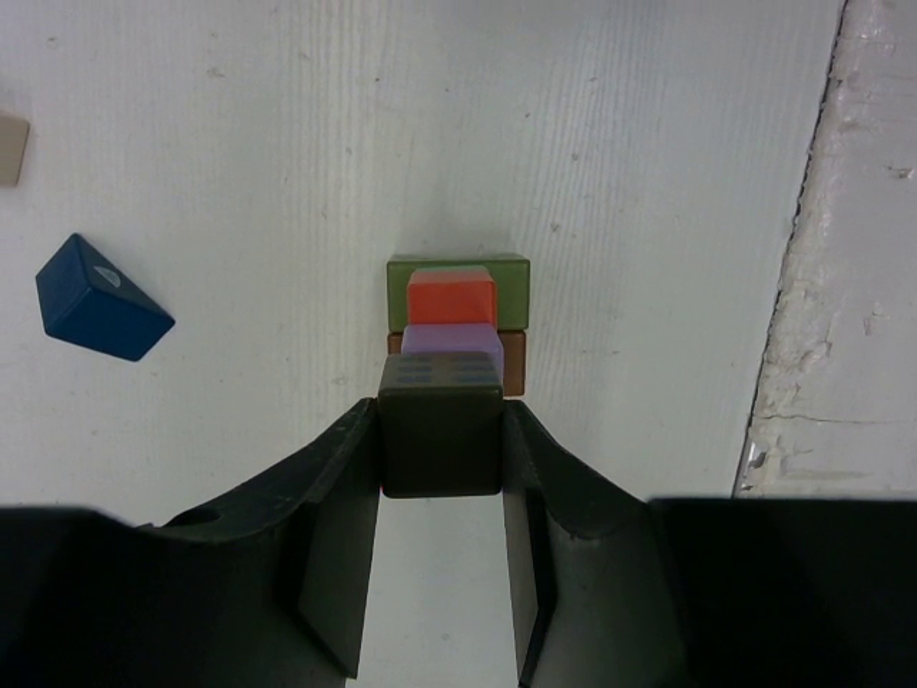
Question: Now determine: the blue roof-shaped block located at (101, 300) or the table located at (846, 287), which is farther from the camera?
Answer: I think the table.

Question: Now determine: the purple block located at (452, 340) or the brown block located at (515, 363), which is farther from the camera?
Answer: I think the brown block.

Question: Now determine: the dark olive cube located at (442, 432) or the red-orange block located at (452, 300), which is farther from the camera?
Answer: I think the red-orange block.

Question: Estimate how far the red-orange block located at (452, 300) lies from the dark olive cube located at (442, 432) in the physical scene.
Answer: I'd say 6.7cm.

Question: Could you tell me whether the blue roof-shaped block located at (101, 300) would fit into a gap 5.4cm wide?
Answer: Yep

